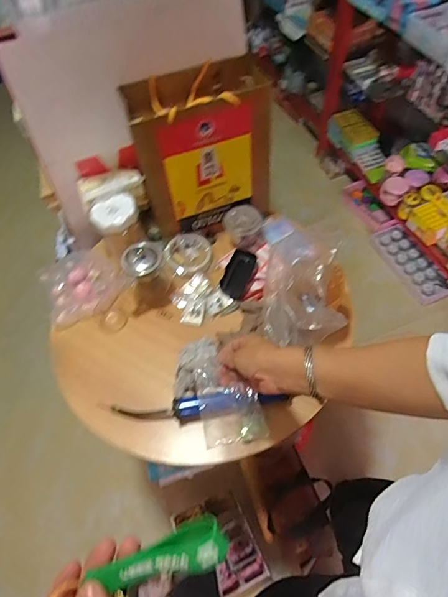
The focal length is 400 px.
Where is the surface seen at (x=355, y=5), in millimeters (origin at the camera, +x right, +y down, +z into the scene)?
(440, -980, 1321)

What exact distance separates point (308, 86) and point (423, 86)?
72.8 cm

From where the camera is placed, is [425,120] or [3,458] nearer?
[3,458]

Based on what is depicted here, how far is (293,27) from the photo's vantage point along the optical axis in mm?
1706

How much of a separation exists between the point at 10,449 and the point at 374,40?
1879mm

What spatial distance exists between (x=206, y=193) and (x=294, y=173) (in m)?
1.52

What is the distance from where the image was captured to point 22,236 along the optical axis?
185.0cm

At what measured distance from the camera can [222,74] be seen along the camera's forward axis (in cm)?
72.2

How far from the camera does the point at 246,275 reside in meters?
0.81

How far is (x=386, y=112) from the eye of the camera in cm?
158.1

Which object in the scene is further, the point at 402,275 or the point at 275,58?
the point at 275,58

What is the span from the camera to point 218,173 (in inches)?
29.72

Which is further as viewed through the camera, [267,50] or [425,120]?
[267,50]

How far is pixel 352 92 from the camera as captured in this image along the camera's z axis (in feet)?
5.62

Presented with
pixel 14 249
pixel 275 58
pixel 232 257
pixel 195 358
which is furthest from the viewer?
pixel 275 58

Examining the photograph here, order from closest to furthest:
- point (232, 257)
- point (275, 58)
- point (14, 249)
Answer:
1. point (232, 257)
2. point (14, 249)
3. point (275, 58)

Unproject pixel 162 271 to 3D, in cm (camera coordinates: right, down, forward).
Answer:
(-12.3, -5.4, 79.1)

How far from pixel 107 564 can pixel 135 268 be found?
52.4cm

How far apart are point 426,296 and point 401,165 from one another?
49.9cm

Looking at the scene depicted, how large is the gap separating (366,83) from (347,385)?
1471 mm

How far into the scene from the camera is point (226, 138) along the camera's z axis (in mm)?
699

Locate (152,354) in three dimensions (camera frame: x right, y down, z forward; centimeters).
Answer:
(-13.2, 10.3, 72.5)

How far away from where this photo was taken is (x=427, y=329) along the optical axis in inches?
58.29
